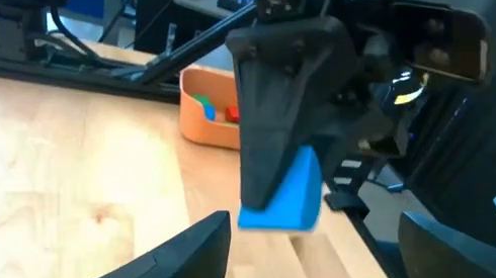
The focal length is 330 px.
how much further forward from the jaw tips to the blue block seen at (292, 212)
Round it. Roughly 1 in ahead of the tips.
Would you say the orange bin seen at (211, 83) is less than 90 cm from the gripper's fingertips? Yes
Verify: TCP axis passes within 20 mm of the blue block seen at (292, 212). Yes
